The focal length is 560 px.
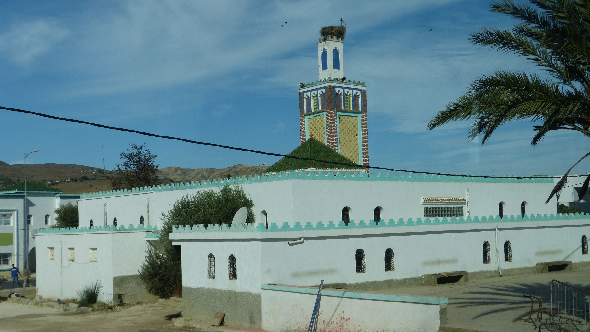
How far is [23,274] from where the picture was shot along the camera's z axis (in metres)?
45.2

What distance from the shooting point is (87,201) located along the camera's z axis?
39.0m

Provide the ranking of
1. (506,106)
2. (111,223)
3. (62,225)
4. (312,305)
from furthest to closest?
1. (62,225)
2. (111,223)
3. (312,305)
4. (506,106)

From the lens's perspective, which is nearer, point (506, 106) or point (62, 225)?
point (506, 106)

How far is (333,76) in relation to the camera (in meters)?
37.5

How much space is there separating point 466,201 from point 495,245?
327 centimetres

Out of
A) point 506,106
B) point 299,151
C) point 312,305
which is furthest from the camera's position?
point 299,151

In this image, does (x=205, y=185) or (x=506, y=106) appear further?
(x=205, y=185)

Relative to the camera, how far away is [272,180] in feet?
79.0

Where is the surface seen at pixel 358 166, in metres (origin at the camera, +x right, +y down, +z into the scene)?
(2.94, 0.02, 26.02)

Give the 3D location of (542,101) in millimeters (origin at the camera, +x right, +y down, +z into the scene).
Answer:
(5528, -1451, 12500)

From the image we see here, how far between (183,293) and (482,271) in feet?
43.6

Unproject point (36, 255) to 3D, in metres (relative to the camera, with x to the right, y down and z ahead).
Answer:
(-15.94, 5.50, 34.50)

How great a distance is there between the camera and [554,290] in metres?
18.5

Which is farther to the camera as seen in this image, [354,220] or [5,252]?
[5,252]

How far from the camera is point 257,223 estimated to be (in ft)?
66.5

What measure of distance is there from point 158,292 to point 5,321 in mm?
7021

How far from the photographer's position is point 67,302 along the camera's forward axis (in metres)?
30.1

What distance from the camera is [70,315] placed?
88.1ft

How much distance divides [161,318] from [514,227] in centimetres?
1687

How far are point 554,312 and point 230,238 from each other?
11.1 meters

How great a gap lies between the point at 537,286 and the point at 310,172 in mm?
9974

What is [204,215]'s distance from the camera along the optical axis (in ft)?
84.2
